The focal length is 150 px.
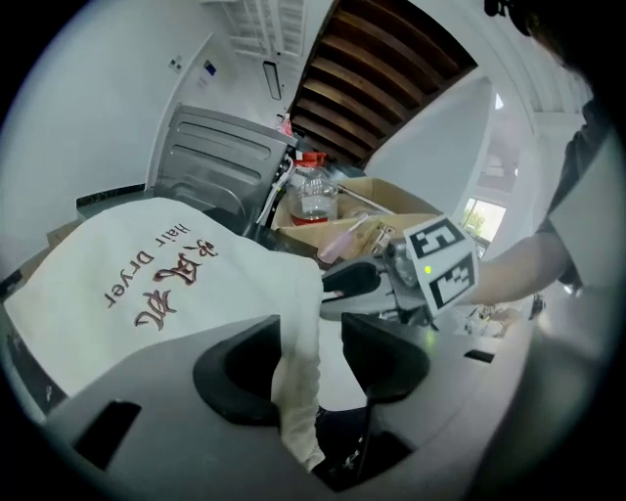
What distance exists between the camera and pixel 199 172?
1.447ft

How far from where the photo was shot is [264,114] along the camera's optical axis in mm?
2906

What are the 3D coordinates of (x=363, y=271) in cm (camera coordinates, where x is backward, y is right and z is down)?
(-20.6, 7.6, 3.8)

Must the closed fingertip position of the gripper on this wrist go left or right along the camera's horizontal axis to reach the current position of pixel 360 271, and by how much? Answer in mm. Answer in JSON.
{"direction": "right", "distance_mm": 64}

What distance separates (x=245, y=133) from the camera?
41.1cm

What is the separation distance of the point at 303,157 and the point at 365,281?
1.848 feet

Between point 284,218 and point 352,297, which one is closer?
point 352,297

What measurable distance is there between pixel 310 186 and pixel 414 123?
75.41 inches

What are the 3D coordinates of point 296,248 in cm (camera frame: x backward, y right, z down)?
(-40.5, -4.0, 0.7)

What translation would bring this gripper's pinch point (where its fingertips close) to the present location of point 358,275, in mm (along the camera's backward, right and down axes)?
(-101, 62, -9)

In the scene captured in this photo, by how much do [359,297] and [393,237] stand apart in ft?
1.251

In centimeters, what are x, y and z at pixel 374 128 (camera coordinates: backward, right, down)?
(-145.9, 77.8, -145.3)

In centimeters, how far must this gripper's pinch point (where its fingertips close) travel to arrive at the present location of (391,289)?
8.8

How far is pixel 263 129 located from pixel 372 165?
2.142 metres

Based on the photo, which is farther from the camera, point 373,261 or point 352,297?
point 373,261

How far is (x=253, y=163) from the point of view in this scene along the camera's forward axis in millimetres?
459

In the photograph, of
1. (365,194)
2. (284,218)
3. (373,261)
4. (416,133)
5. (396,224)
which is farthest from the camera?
(416,133)

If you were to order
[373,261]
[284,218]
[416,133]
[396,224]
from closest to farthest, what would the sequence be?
[373,261] < [396,224] < [284,218] < [416,133]

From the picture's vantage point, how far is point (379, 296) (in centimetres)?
14.7

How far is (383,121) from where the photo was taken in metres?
1.357

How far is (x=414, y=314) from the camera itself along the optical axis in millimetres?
129

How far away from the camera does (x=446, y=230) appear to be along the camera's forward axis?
0.123 meters

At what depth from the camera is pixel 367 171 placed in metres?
2.145

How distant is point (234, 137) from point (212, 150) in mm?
93

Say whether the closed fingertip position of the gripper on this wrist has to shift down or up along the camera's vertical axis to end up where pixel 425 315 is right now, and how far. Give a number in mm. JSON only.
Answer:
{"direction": "down", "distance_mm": 19}

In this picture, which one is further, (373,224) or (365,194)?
(365,194)

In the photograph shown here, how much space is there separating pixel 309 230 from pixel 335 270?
9.61 inches
